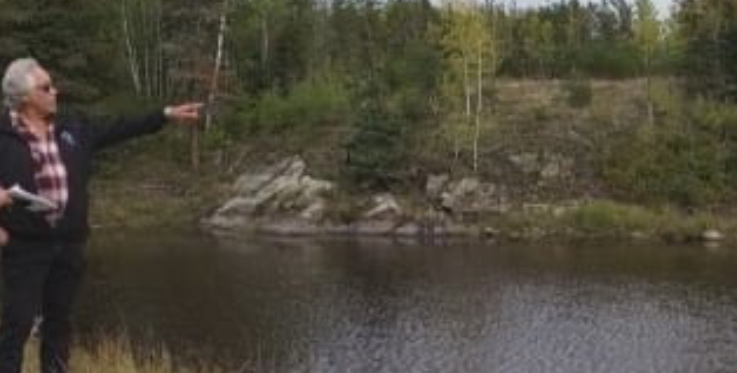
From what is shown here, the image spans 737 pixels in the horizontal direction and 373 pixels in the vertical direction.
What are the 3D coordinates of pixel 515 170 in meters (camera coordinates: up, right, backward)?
(0.82, 7.33, -55.95)

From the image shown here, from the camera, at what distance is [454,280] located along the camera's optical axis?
3642 centimetres

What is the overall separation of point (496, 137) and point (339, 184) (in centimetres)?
863

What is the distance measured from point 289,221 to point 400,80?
14.4 m

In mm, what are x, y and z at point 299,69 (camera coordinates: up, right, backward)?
(6992, -4041, -68581)

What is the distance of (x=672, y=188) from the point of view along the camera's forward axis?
52.4 m

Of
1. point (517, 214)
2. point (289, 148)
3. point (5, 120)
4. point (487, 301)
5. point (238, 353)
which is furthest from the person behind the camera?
point (289, 148)

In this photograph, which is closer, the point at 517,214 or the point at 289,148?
the point at 517,214

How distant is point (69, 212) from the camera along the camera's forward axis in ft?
23.5

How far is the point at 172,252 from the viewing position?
145 feet

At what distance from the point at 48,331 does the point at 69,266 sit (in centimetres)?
56

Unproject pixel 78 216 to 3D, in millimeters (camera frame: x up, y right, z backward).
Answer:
(-194, -1789, -7246)

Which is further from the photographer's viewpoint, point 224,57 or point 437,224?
point 224,57

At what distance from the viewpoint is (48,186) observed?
277 inches

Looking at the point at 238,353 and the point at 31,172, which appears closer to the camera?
the point at 31,172

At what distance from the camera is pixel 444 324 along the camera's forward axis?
2805 cm

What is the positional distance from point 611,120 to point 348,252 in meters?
20.5

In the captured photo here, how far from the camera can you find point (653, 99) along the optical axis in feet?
197

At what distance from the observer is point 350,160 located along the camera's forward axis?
183ft

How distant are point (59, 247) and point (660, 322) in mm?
23031

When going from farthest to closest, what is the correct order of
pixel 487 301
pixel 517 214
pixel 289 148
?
pixel 289 148, pixel 517 214, pixel 487 301

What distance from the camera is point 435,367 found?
2326cm

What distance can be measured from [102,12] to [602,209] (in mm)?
26256
